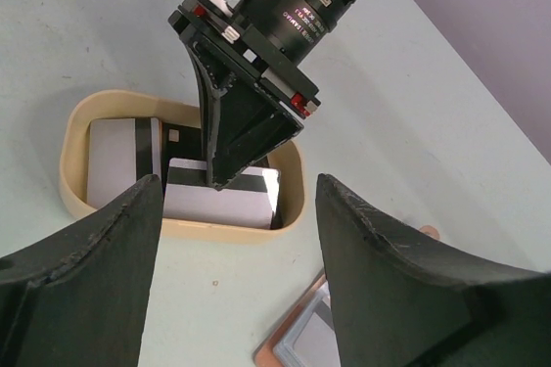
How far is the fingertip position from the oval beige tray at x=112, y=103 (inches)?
About 8.3 inches straight-line.
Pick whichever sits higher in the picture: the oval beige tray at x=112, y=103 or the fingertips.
The oval beige tray at x=112, y=103 is higher in the picture.
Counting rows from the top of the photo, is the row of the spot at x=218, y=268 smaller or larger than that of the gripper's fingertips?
The row number is larger for the spot at x=218, y=268.
